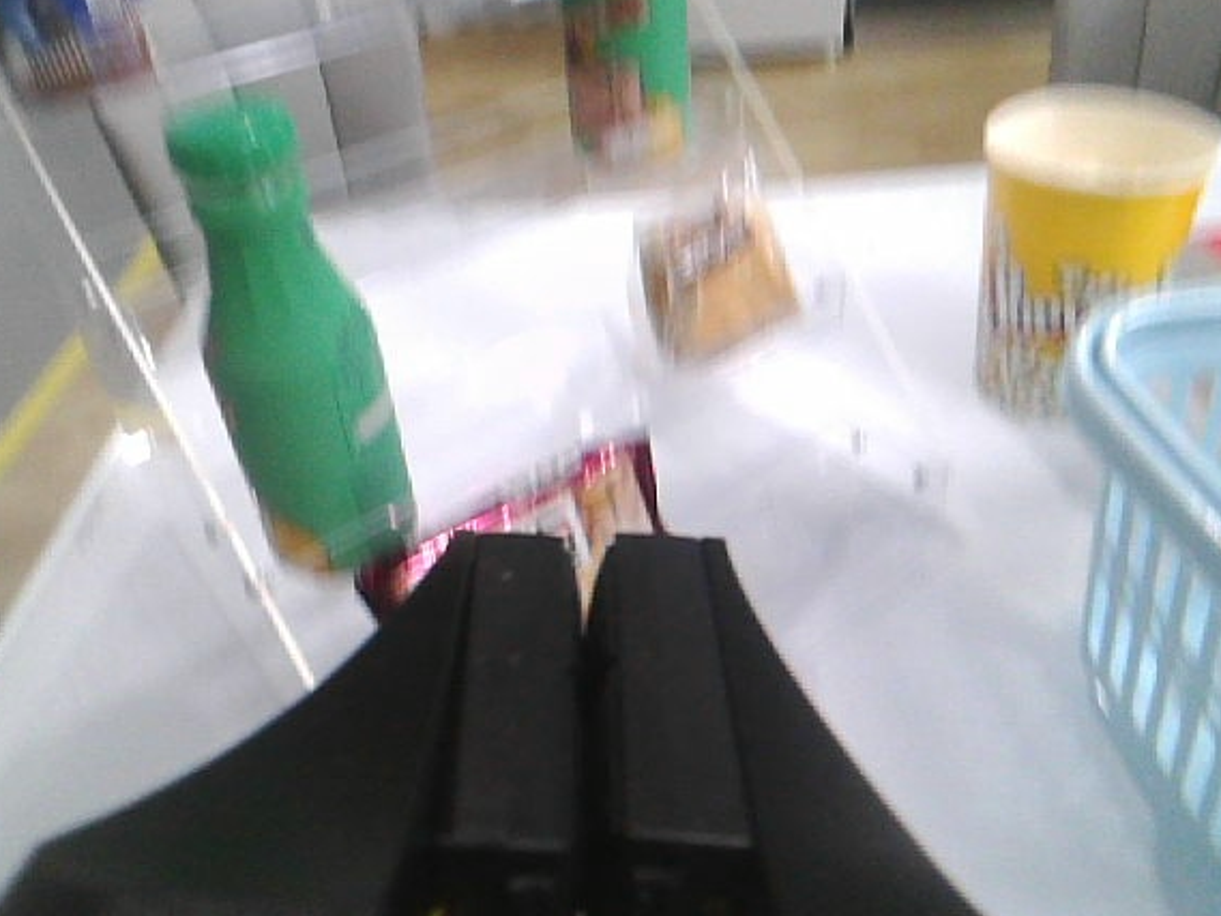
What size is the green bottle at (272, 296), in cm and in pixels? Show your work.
True size ≈ 19.1 cm
Opposite edges: (209, 106), (361, 562)
Apparent size = √((361 - 209)² + (562 - 106)²) = 481 px
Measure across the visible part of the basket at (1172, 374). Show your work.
True size ≈ 21.3 cm
Opposite edges: (1170, 294), (1170, 820)
Apparent size = 820 - 294 = 526 px
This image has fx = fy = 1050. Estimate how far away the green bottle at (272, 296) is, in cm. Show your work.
Depth = focal length × true size / apparent size = 1050 × 19.1 / 481 = 41.7 cm
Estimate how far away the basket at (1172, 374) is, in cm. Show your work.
Depth = focal length × true size / apparent size = 1050 × 21.3 / 526 = 42.5 cm
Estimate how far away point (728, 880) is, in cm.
7.0
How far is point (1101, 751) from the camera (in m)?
0.473
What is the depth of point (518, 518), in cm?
44.1
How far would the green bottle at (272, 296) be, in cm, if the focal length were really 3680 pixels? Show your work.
Depth = focal length × true size / apparent size = 3680 × 19.1 / 481 = 146.1 cm
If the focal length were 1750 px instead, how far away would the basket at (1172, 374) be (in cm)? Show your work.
Depth = focal length × true size / apparent size = 1750 × 21.3 / 526 = 70.9 cm
